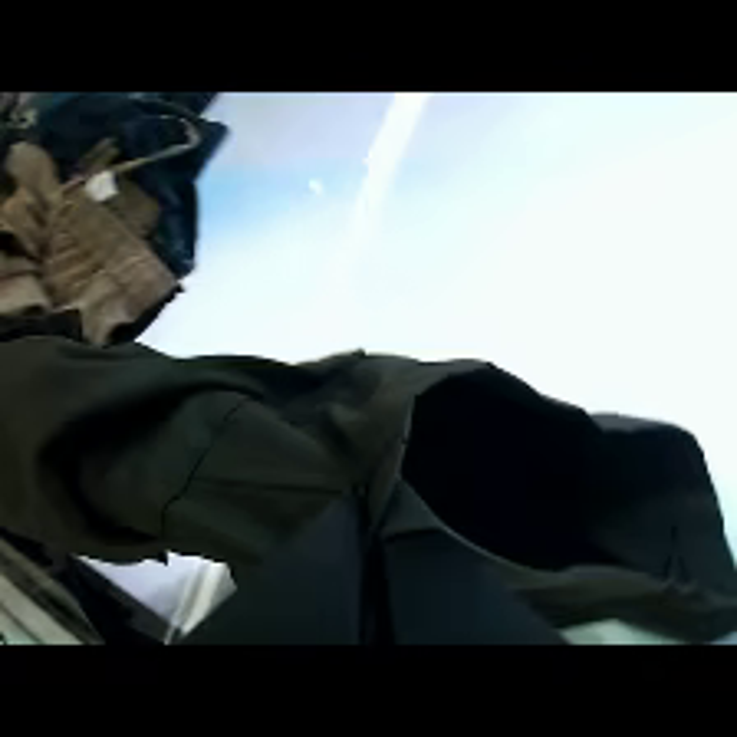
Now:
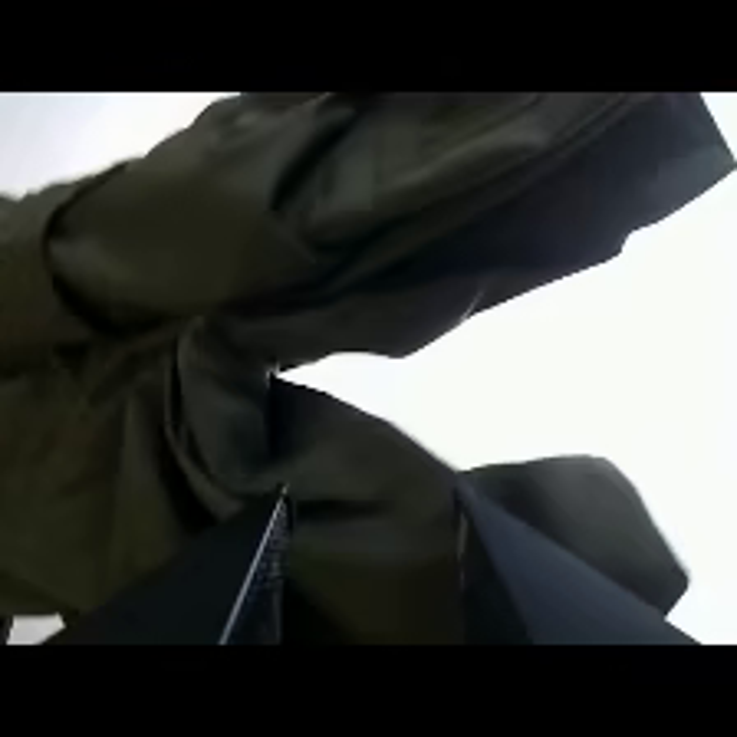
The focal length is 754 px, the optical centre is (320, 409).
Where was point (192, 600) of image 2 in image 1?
on the gripper
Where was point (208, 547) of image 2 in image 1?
on the gripper
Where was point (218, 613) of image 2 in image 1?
on the gripper
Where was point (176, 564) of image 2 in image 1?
on the gripper
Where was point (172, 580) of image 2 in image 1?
on the gripper
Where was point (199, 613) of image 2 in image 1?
on the gripper
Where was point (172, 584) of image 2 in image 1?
on the gripper
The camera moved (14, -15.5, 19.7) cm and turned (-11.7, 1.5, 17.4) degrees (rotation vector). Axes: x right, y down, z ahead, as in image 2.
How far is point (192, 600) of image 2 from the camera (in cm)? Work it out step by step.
In image 1: it moves with the camera, so can't triangulate
Depth ≈ 11.5 cm
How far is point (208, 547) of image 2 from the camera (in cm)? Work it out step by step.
In image 1: it moves with the camera, so can't triangulate
Depth ≈ 13.5 cm
